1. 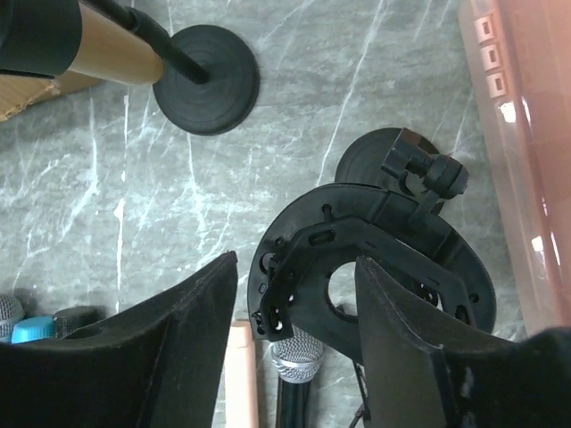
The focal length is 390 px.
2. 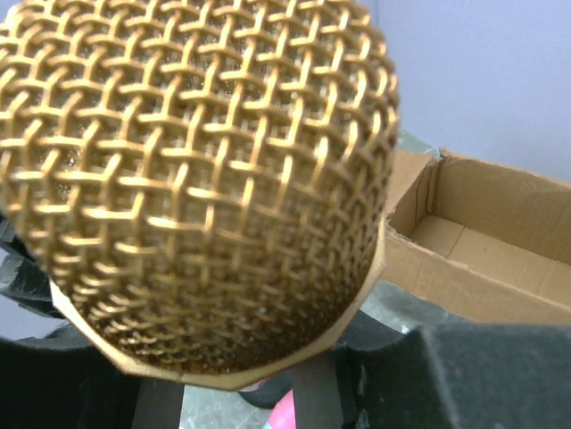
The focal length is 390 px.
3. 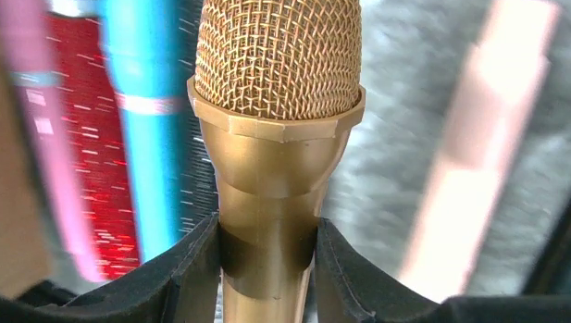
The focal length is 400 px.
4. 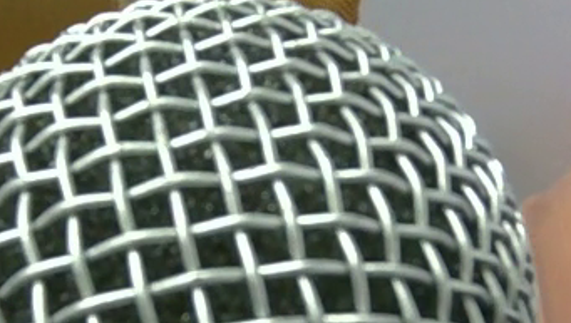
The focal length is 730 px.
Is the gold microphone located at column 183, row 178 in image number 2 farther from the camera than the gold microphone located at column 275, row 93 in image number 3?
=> no
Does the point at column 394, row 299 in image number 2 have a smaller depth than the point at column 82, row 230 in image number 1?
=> no
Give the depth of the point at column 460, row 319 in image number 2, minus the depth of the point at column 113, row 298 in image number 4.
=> 18.4 inches
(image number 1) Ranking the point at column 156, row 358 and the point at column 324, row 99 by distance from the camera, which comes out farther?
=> the point at column 324, row 99
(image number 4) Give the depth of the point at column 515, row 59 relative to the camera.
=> roughly 23.8 inches
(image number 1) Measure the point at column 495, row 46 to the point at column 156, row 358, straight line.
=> roughly 11.3 inches
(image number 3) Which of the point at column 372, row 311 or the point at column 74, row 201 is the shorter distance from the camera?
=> the point at column 372, row 311
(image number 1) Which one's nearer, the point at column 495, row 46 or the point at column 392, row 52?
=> the point at column 495, row 46
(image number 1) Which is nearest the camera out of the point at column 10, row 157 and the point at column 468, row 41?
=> the point at column 468, row 41
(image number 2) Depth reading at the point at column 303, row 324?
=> roughly 2.5 inches
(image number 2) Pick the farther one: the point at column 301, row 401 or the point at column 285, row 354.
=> the point at column 301, row 401
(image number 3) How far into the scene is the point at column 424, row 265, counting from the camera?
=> roughly 8.9 inches
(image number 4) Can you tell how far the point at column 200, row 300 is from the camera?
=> roughly 2.2 inches
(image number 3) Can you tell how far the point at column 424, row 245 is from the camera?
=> roughly 8.7 inches
